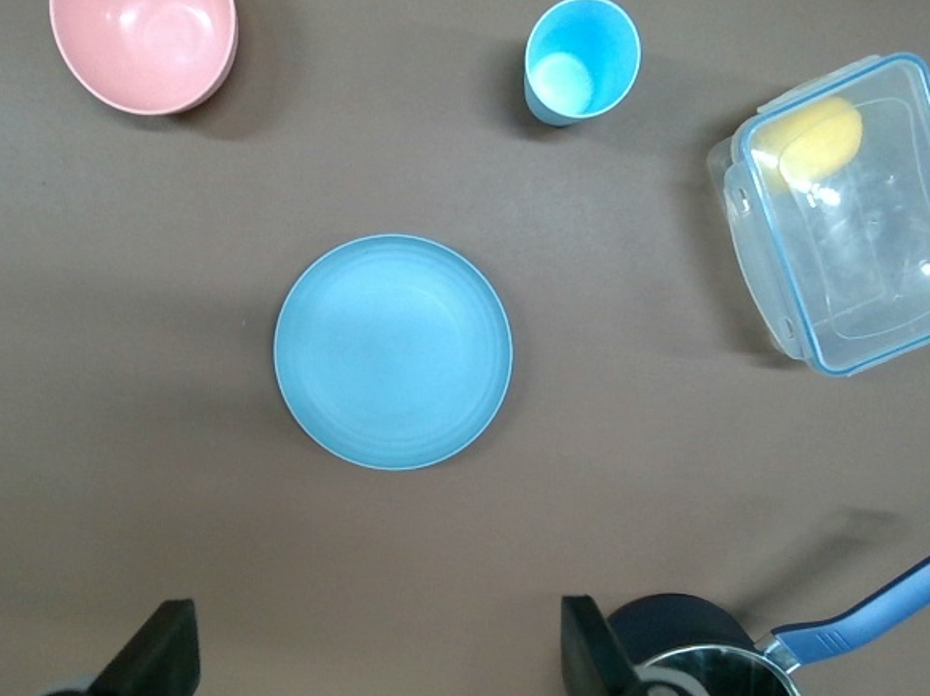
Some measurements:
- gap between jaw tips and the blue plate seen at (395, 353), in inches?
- approx. 14.9 in
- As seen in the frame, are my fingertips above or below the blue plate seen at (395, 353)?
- below
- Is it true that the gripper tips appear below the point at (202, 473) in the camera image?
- yes
